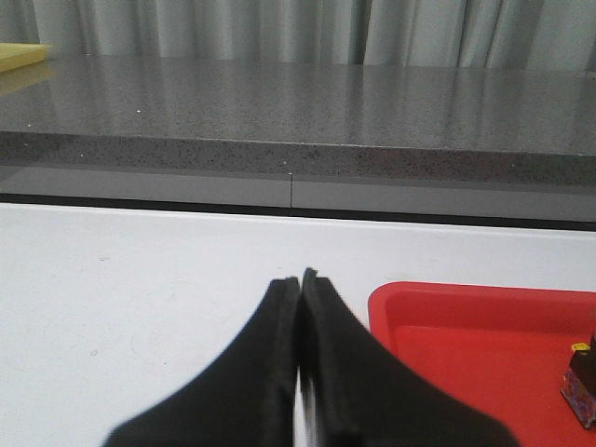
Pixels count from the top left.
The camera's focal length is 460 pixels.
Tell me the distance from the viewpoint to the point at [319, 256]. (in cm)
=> 49.1 centimetres
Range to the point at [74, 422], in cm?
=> 30.1 centimetres
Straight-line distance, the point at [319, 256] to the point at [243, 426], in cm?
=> 43.2 centimetres
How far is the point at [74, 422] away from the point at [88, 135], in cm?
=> 34.4 centimetres
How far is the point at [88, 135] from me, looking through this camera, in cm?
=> 54.3 centimetres
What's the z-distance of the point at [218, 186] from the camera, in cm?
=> 56.8 centimetres
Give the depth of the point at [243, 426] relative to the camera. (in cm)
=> 6.0 centimetres
